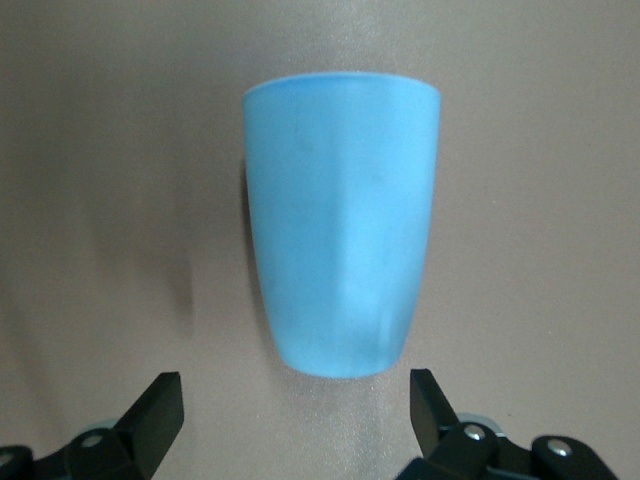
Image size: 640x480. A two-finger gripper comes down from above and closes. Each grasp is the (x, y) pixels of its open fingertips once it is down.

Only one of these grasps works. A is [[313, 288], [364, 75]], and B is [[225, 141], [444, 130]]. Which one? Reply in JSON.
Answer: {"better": "B", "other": "finger_hits_object"}

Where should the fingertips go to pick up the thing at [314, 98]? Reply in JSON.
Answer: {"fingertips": [[234, 242], [446, 214]]}

